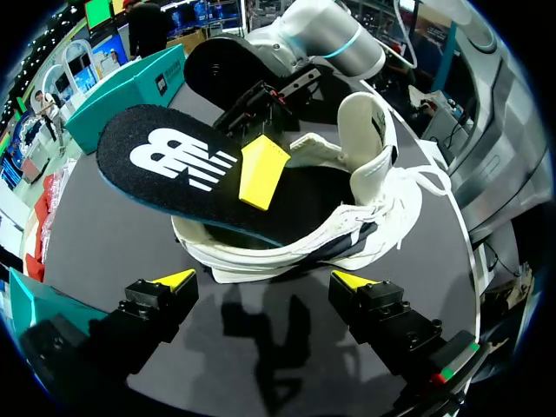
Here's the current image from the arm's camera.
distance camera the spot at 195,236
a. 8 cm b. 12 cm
b.
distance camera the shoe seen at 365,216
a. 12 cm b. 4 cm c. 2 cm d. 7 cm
a.
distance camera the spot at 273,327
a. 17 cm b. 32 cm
a.
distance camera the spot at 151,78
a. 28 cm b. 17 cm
a.
